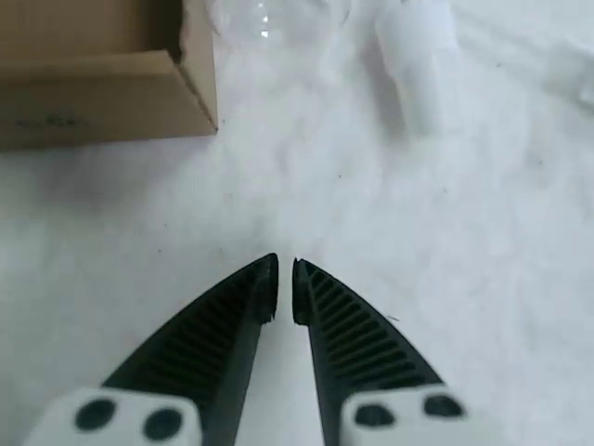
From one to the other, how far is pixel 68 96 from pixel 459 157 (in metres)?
0.121

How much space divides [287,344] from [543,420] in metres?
0.092

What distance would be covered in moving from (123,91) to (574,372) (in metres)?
0.166

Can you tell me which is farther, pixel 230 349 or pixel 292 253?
pixel 292 253

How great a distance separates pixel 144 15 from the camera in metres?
0.145

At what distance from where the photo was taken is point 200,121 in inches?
5.06

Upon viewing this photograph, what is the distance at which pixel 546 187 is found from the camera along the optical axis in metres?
0.149

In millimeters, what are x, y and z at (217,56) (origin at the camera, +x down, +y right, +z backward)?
(-59, -32, -148)

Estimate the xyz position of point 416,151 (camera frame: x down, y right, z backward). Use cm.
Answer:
(-2.5, 3.8, -14.8)

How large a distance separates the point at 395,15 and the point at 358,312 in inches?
3.53

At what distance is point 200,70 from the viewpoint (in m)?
0.110

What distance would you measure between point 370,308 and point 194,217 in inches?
2.76

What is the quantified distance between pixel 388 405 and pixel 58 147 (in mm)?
134

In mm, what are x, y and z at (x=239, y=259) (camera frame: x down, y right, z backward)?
(13, -23, -144)

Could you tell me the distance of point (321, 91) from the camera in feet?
0.486

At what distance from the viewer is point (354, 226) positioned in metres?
0.146

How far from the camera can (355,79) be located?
0.488 feet

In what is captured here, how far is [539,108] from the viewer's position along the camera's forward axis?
150 mm

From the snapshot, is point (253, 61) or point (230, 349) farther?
point (253, 61)

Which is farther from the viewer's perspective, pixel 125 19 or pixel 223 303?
pixel 125 19

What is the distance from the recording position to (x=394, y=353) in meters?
0.094
